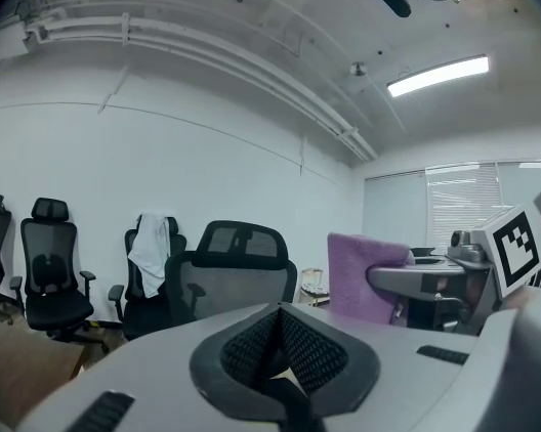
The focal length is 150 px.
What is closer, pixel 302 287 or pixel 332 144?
pixel 302 287

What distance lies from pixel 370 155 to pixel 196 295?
3.135m

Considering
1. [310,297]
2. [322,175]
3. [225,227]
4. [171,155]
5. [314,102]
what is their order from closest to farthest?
[225,227] < [171,155] < [314,102] < [310,297] < [322,175]

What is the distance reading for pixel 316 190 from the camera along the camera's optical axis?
226.5 cm

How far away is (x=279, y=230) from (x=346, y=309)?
171.8 cm

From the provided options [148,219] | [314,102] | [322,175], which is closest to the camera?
[148,219]

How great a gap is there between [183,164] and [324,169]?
6.619 feet

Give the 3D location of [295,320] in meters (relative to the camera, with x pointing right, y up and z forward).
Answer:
(0.015, -0.065, 0.083)

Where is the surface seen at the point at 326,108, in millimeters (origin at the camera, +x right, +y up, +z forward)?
(676, 1359, 1664)

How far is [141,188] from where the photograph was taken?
45.48 inches

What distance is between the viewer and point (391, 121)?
2.185 meters

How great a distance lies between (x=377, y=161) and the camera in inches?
94.97

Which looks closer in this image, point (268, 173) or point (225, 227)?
point (225, 227)

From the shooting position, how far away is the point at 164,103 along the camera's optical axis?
1255 mm

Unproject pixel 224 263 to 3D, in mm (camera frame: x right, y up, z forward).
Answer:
(-166, -171, 533)

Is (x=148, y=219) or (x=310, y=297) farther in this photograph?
(x=310, y=297)

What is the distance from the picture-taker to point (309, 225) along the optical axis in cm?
215.1

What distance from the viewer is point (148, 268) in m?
0.988

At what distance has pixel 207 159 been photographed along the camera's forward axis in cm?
148.9

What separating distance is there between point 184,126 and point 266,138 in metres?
0.966

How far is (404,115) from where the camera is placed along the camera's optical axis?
1.871 metres

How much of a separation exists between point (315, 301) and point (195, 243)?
1.696m

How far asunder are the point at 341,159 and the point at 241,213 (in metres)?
2.258
